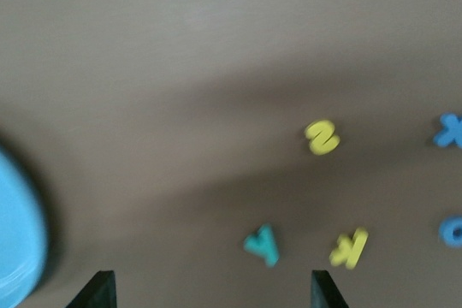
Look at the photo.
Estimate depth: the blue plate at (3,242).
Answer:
around 28.2cm
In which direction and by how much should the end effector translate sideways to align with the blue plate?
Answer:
left: 18.9cm
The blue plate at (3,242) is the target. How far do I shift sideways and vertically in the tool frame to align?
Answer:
left: 18.9cm, down: 2.5cm
